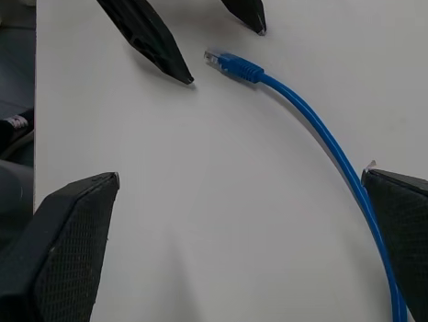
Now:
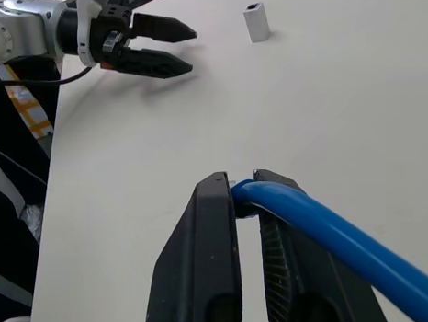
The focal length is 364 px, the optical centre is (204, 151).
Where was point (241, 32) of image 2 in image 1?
out of view
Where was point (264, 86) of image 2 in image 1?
out of view
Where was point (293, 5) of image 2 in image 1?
out of view
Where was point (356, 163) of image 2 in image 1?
[385, 56]
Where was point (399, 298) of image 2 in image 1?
on the gripper
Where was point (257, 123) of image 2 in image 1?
out of view
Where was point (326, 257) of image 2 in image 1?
on the gripper
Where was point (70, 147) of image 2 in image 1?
out of view
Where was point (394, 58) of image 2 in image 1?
out of view
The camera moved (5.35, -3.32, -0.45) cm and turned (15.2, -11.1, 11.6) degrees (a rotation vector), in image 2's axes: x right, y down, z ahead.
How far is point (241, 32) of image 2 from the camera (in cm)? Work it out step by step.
Match in image 1: out of view, so can't triangulate
Estimated depth ≈ 38.7 cm
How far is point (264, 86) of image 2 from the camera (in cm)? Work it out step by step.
Match in image 1: out of view, so can't triangulate
Estimated depth ≈ 29.8 cm
